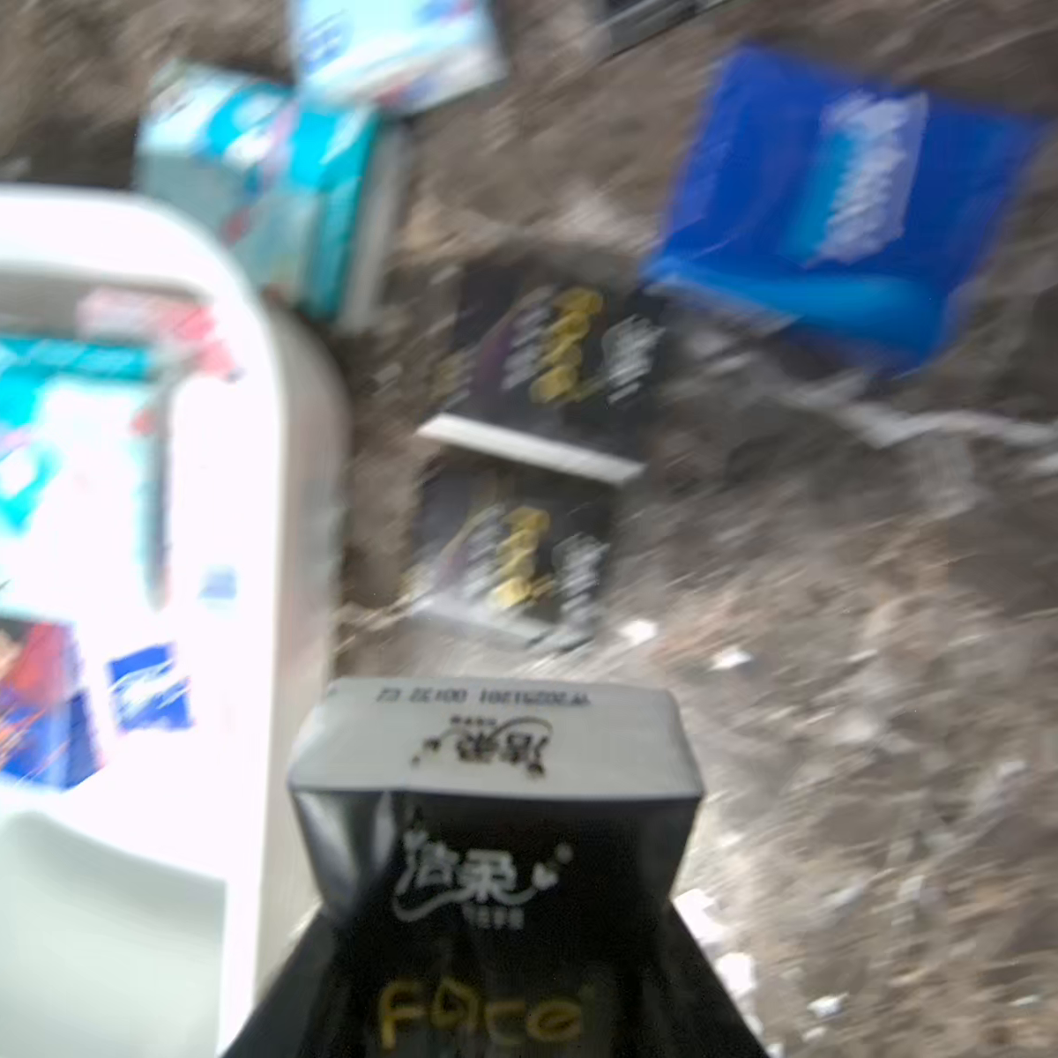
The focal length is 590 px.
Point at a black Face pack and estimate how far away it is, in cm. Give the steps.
Position in the image: (493, 797)
Endpoints: (314, 868), (678, 868)
Span in the image = 678 - 314 = 364 px
Physical span: about 3.8 cm
Distance = focal length * physical span / span in the image = 590 * 3.8 / 364 = 6.2 cm
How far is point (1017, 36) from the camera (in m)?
0.154
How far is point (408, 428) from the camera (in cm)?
20.1
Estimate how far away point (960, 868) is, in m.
0.180
